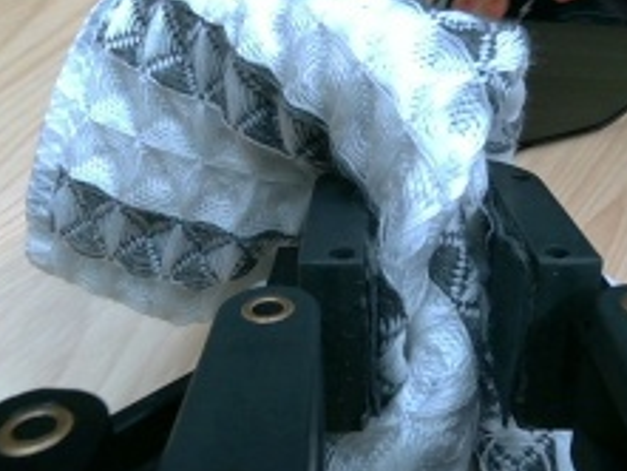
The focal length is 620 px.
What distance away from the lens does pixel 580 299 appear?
7.6 centimetres

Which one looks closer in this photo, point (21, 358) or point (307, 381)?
point (307, 381)

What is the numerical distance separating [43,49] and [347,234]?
0.667 feet

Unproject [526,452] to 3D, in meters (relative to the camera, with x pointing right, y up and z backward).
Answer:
(0.032, -0.033, -0.091)

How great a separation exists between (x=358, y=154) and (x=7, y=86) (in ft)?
0.614

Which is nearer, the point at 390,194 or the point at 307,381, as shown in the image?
the point at 307,381

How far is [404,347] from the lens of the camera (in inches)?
3.43

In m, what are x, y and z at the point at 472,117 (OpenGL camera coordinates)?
(0.023, 0.017, -0.087)

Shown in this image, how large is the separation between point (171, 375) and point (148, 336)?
1.4 cm

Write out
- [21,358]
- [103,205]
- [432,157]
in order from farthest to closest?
[21,358]
[103,205]
[432,157]

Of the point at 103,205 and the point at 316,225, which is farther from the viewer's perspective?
the point at 103,205

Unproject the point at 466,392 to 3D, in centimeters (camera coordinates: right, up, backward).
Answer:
(2.2, -2.2, -8.5)

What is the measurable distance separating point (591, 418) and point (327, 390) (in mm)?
34

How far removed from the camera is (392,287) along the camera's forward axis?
8.7cm

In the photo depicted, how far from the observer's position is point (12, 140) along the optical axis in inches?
8.66

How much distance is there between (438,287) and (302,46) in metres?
0.040

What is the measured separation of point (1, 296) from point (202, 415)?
156mm

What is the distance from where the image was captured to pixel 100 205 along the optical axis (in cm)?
10.9

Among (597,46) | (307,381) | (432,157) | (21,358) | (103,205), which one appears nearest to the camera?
(307,381)

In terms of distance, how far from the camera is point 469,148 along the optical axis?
0.086m

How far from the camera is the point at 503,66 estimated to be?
0.305 ft

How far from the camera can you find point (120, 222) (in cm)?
11.0

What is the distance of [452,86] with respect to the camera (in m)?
0.086
